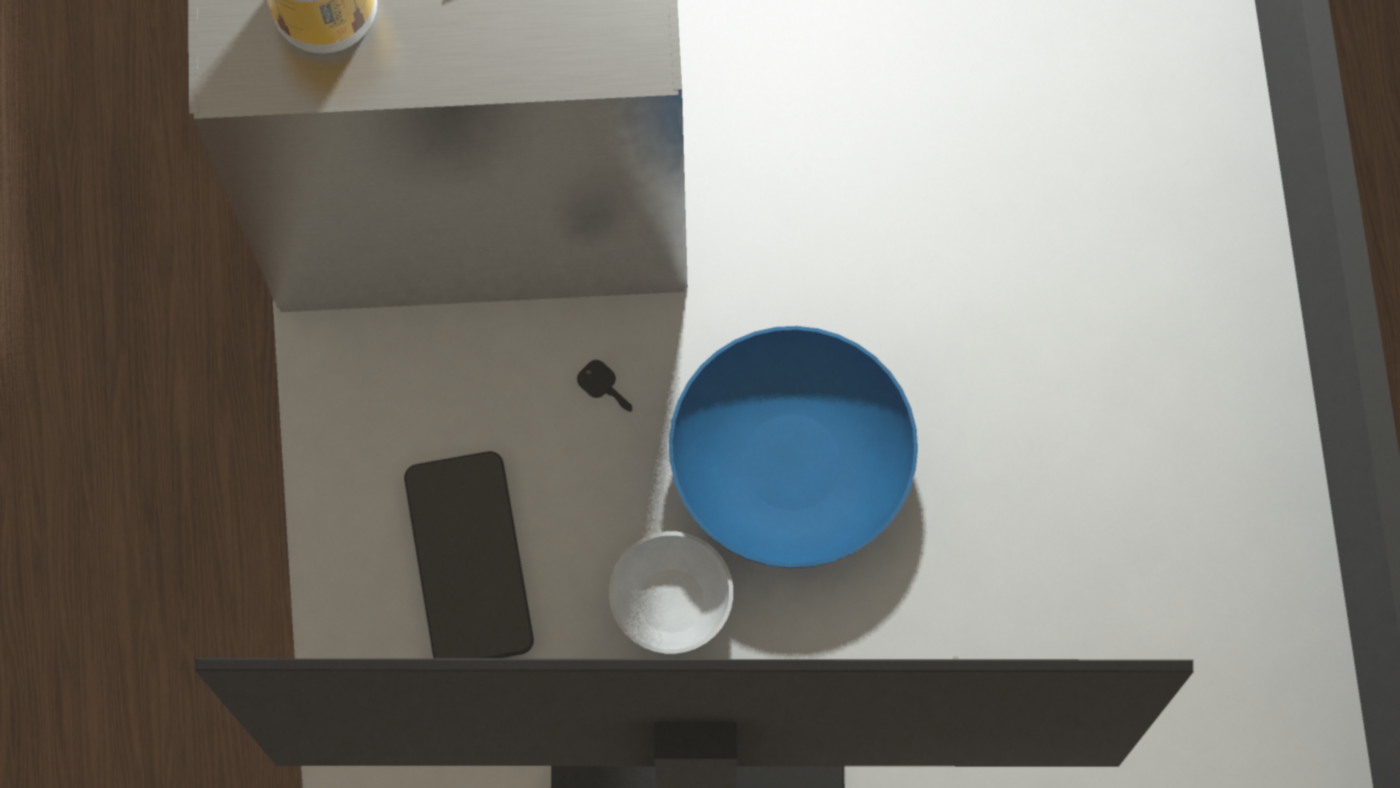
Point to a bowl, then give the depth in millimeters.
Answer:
(793, 446), 2472 millimeters

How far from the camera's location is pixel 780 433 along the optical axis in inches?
97.42

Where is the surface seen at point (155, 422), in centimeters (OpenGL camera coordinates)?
(-52.9, -2.8, -311.5)

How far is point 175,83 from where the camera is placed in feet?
10.526

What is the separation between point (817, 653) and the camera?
7.981 feet

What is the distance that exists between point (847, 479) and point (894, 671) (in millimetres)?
507

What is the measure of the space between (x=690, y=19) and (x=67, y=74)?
2.941 ft

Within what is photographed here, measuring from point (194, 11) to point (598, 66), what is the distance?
0.269 m

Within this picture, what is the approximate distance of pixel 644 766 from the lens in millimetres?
2400

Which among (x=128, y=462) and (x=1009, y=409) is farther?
(x=128, y=462)

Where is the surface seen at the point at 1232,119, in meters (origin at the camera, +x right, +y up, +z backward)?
(0.423, 0.218, -2.546)

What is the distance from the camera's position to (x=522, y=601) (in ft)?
7.992

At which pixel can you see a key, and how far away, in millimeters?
(601, 382), 2487 millimeters

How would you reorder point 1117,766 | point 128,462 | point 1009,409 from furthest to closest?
1. point 128,462
2. point 1009,409
3. point 1117,766

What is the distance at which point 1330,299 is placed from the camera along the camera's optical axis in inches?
94.31

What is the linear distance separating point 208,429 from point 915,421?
0.903 m

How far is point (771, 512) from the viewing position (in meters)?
2.457

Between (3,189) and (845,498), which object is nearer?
(845,498)

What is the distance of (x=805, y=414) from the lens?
247.8 centimetres
